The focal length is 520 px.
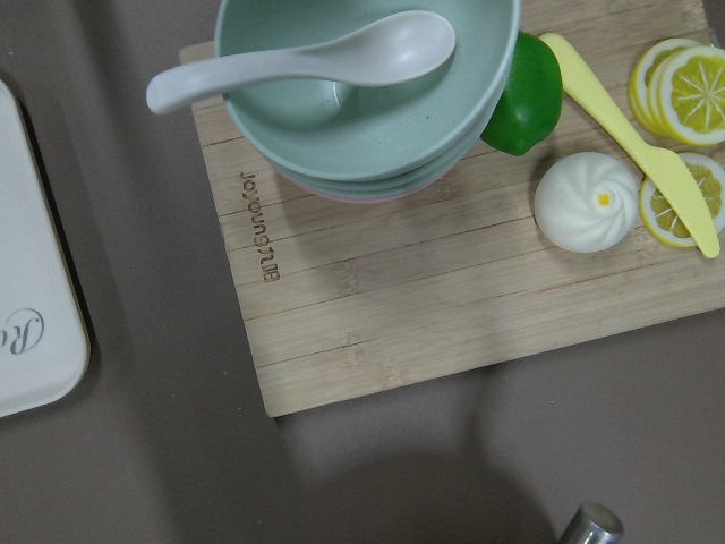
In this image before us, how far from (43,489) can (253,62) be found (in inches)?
12.10

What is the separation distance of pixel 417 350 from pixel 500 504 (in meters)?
0.118

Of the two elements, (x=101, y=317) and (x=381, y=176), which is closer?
(x=381, y=176)

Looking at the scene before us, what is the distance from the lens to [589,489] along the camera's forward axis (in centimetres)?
34.6

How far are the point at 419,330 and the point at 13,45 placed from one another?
1.055ft

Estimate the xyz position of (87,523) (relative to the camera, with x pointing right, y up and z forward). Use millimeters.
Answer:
(-182, -167, 345)

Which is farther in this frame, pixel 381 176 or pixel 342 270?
pixel 342 270

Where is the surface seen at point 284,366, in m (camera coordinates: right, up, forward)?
(-0.050, -0.061, 0.333)

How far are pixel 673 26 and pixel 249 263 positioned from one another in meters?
0.308

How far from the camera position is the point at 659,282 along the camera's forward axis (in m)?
0.334

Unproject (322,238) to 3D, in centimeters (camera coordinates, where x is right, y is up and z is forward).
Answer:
(-2.6, 2.0, 33.0)

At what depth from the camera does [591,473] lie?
1.133ft

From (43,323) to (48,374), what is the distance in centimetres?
3.3

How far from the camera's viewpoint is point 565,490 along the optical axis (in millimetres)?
346

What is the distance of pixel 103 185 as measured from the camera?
13.38 inches

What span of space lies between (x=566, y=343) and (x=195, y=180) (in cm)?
26.1

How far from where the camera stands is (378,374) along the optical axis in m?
0.334

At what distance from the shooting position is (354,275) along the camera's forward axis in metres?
0.331

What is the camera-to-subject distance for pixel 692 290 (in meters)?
0.334

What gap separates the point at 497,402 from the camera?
1.128ft
